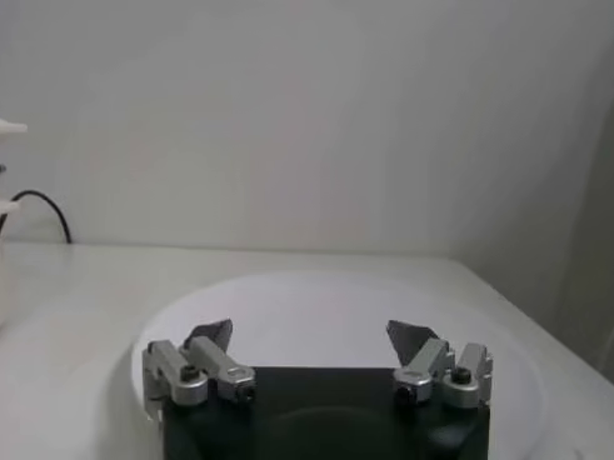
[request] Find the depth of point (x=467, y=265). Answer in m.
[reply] approx. 0.686 m
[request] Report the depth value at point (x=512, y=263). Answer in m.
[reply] approx. 0.686 m
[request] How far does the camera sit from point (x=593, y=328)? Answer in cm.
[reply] approx. 72.3 cm
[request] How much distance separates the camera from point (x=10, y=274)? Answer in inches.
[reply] approx. 20.4 in
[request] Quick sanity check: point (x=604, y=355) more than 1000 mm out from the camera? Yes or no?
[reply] no
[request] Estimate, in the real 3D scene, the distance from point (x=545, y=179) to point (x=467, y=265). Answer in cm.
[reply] approx. 17.9 cm
